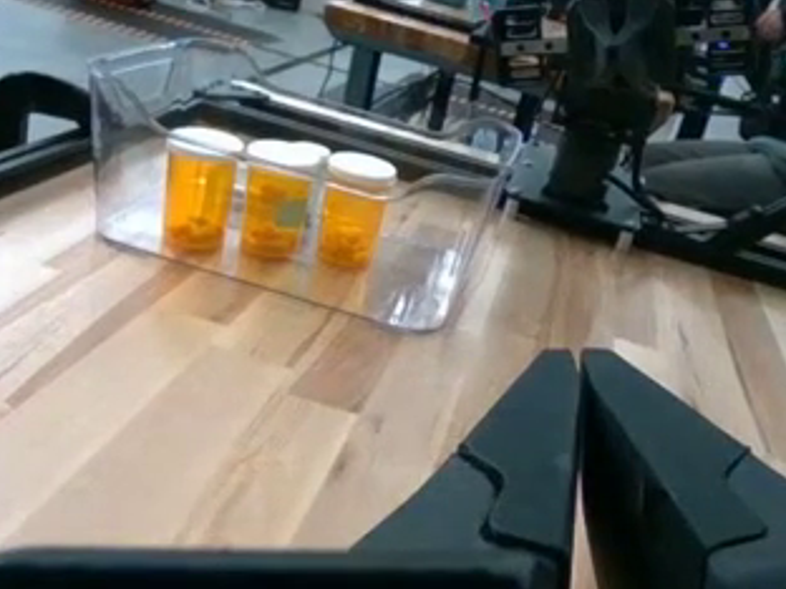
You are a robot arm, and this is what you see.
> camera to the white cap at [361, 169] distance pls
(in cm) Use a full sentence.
Along the camera's viewing axis, the white cap at [361, 169] is 53.7 cm out.
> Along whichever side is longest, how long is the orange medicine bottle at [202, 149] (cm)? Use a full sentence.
The length of the orange medicine bottle at [202, 149] is about 7.9 cm.
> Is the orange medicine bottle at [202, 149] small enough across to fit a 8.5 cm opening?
yes
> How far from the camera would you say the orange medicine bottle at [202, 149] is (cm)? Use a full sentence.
In camera coordinates, the orange medicine bottle at [202, 149] has a depth of 49.6 cm.
